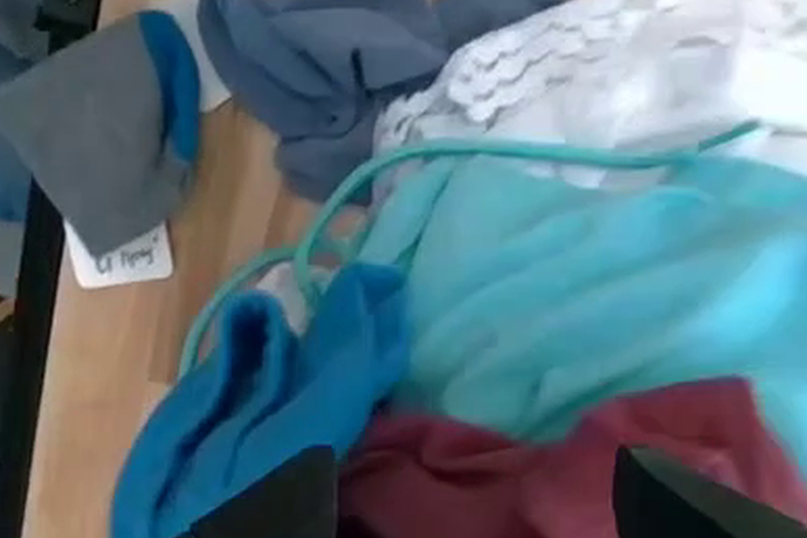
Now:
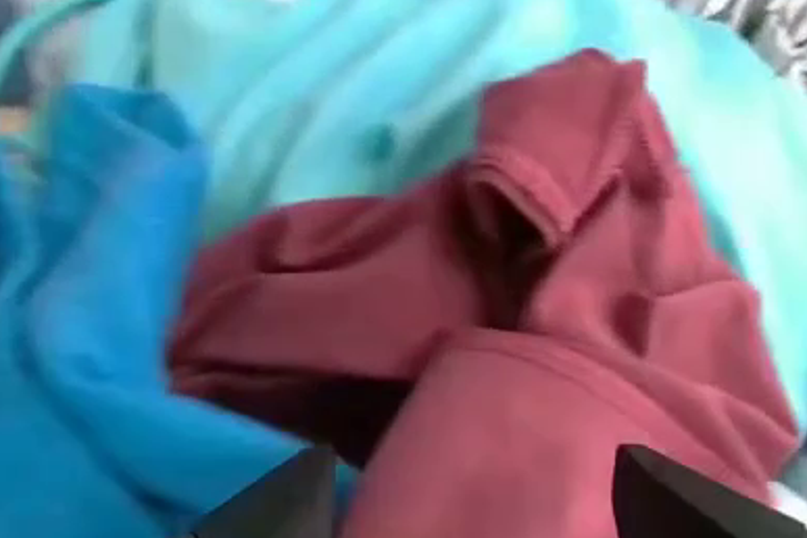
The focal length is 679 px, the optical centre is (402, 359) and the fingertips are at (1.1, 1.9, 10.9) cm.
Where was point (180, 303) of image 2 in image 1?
[349, 451]
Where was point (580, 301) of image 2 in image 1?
out of view
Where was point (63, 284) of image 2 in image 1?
[273, 427]
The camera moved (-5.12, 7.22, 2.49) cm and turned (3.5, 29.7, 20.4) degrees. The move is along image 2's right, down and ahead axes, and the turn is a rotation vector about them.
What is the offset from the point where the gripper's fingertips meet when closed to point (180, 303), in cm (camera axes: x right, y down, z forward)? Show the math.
Same point in image 1: (349, 451)
Lens distortion: small
With the camera's turn undone = (349, 451) rotated by (-3.5, -29.7, -20.4) degrees = (3, 602)
Shift in y = 602 - 303 = 299 px
Pixels from centre = 602 - 359 = 243 px
Depth = (focal length * move down - pixels from centre * move ahead) / shift = (679 * 7.22 - 243 * 2.49) / 299 = (4902.38 - 605.07) / 299 = 4297.31 / 299 = 14.4 cm
Right of the camera = (x - centre x) * depth / focal length = (180 - 402) * 14.4 / 679 = -4.7 cm
Down from the camera = (y - centre y) * depth / focal length = (303 - 359) * 14.4 / 679 = -1.2 cm
From the fingertips = (right, down, depth) - fingertips = (-4.7, -1.2, 14.4) - (1.1, 1.9, 10.9) = (-5.8, -3.1, 3.5) cm
If I closed now, would that point be between the fingertips? no
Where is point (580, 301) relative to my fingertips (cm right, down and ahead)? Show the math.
Same point in image 1: out of view, so can't triangulate
Estimated depth ~ 13.0 cm
Right of the camera = (x - centre x) * depth / focal length = (580 - 402) * 13.0 / 679 = 3.4 cm
Down from the camera = (y - centre y) * depth / focal length = (301 - 359) * 13.0 / 679 = -1.1 cm
From the fingertips = (right, down, depth) - fingertips = (3.4, -1.1, 13.0) - (1.1, 1.9, 10.9) = (2.3, -3.0, 2.1) cm
If I closed now, would that point be between the fingertips? no
